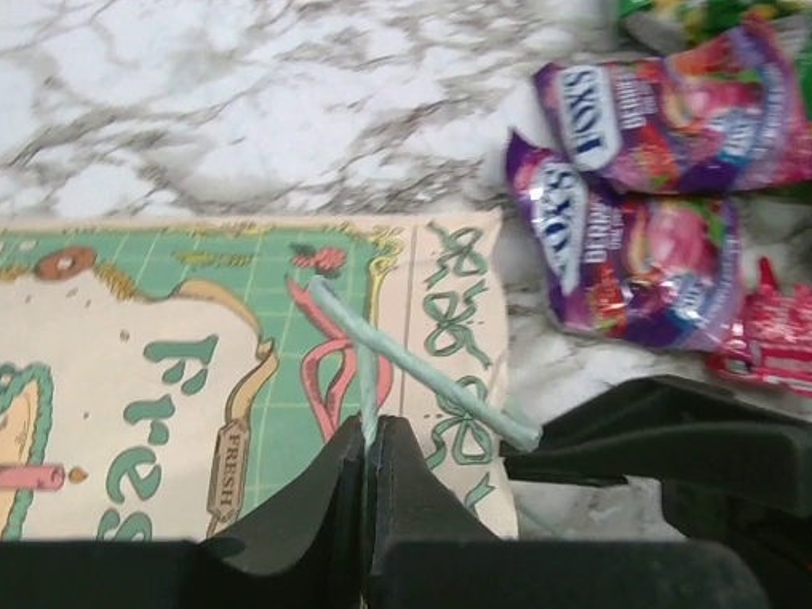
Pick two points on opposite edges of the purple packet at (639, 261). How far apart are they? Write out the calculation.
Physical size ≈ 13.0 cm
Edge pixels: (531, 228), (742, 293)
Apparent size = √((742 - 531)² + (293 - 228)²) = 221 px
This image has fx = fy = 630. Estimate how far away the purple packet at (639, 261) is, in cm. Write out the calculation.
Depth = focal length · physical size / apparent size = 630 · 13.0 / 221 = 37.1 cm
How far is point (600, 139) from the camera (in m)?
0.385
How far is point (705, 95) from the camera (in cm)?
37.7
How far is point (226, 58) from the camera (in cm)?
43.6
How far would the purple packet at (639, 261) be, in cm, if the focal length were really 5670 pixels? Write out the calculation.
Depth = focal length · physical size / apparent size = 5670 · 13.0 / 221 = 333.5 cm
